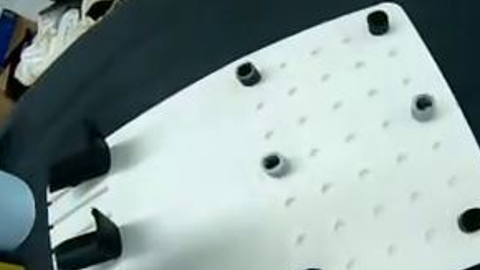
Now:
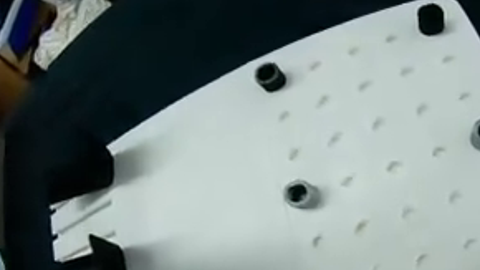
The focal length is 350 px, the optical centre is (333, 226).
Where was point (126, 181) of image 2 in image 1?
[121, 169]
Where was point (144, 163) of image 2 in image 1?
[138, 152]
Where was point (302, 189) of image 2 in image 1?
[275, 159]
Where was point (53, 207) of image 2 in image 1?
[51, 199]
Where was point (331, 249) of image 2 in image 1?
[301, 208]
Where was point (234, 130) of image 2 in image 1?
[217, 118]
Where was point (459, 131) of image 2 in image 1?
[402, 108]
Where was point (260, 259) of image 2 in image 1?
[241, 222]
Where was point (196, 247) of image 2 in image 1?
[185, 218]
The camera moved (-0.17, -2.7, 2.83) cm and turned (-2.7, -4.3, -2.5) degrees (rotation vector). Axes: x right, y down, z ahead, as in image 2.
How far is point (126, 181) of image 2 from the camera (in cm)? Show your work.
Match in image 1: (121, 169)
Lens distortion: too large to triangulate
Estimated depth ≈ 18.0 cm
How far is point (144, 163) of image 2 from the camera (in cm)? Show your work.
Match in image 1: (138, 152)
Lens distortion: too large to triangulate
Estimated depth ≈ 17.7 cm
